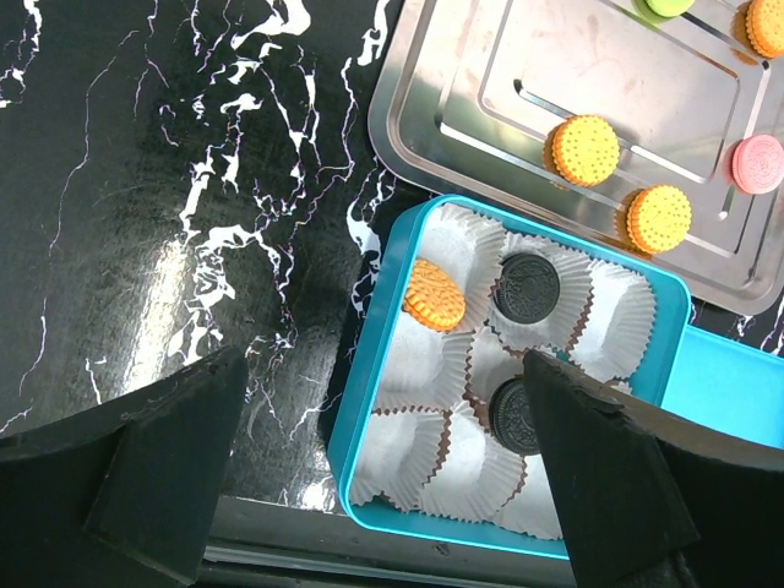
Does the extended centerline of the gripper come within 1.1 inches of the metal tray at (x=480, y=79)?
no

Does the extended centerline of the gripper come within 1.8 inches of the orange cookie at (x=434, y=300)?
no

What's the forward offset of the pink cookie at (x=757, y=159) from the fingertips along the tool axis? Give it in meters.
About 0.237 meters along the axis.

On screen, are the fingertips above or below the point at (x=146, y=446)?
In the picture, the fingertips are above the point at (x=146, y=446).

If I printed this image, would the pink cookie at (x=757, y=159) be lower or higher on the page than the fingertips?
In the image, the pink cookie at (x=757, y=159) appears higher than the fingertips.

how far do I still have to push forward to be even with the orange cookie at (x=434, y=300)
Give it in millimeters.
About 97 millimeters, forward only.

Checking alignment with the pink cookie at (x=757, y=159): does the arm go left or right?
right

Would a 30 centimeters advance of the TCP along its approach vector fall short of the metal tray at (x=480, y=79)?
no

